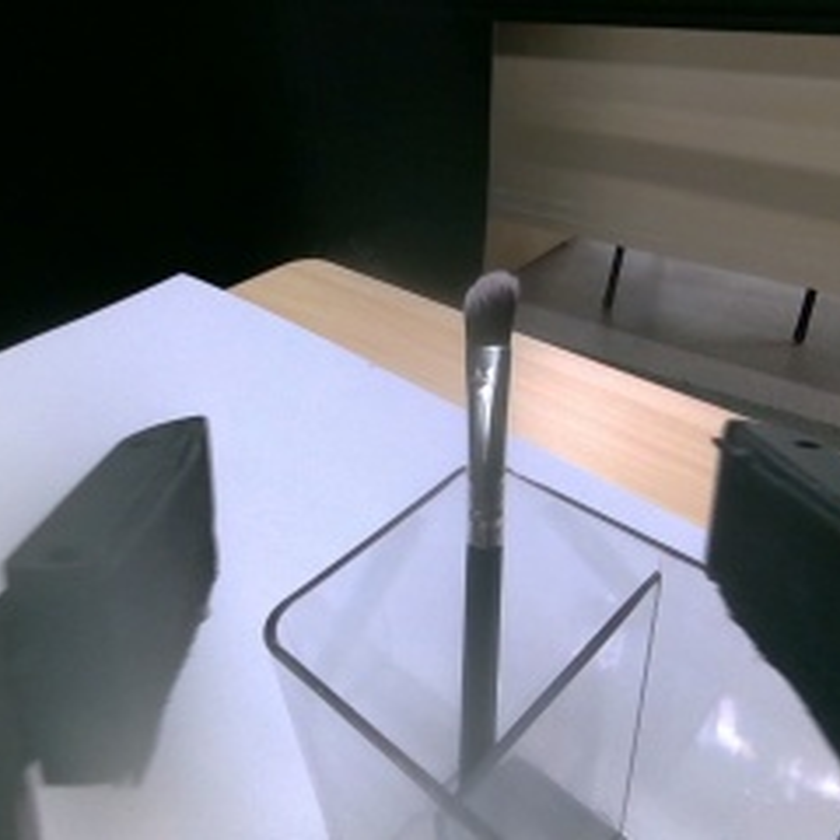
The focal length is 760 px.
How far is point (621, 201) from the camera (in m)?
1.423
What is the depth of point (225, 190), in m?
0.852
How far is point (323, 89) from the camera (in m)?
0.916
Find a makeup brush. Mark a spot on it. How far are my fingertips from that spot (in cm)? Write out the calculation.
Where the fingertips would meet: at (454, 462), depth: about 11.2 cm
Makeup brush: at (491, 302), depth: about 13.9 cm
Ahead = object depth - fingertip depth = 13.9 - 11.2 = 2.7 cm
Right of the fingertips: about 0.9 cm
Down from the fingertips: about -2.7 cm
Straight-line distance = sqrt(ahead^2 + right^2 + down^2) = sqrt(2.7^2 + 0.9^2 + (-2.7)^2) = 3.9 cm
